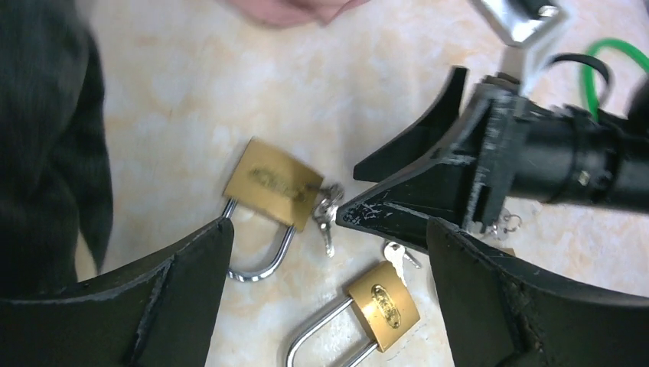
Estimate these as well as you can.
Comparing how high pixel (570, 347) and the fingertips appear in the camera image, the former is lower.
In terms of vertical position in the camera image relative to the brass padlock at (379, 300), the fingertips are further up.
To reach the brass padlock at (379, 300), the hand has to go right.
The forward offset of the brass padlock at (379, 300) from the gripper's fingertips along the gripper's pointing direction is 16 millimeters.
